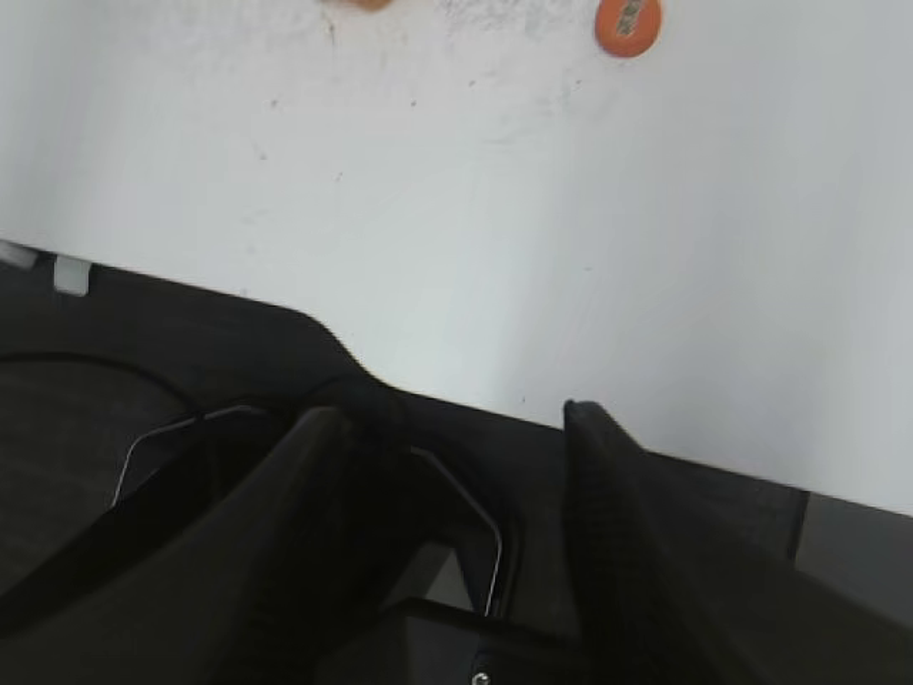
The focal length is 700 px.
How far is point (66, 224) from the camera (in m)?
0.344
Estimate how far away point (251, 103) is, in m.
0.338
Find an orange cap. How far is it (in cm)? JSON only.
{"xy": [625, 22], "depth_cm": 30.4}
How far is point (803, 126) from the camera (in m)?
0.299
